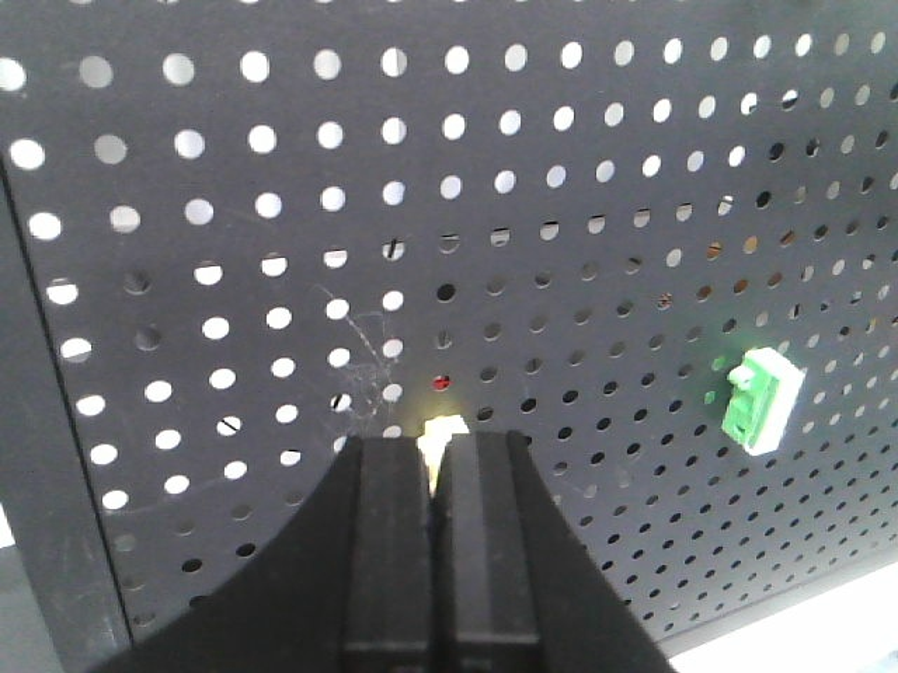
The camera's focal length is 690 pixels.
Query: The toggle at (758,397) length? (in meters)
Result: About 0.04 m
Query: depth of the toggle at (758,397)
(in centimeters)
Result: About 25 cm
